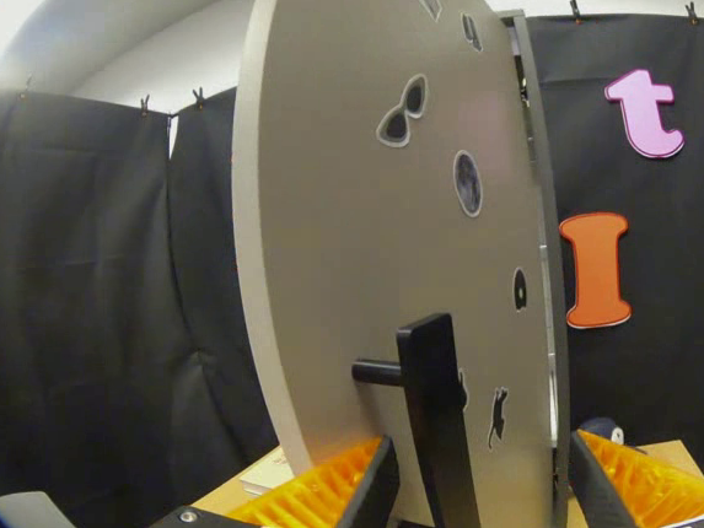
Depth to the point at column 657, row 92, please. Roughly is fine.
62 centimetres

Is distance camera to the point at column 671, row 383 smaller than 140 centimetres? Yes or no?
yes

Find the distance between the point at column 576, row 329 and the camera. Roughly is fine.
73 centimetres

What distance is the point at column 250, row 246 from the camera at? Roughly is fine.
13 centimetres

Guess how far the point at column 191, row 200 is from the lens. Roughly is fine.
121 centimetres

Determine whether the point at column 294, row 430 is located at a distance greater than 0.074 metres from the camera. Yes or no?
yes

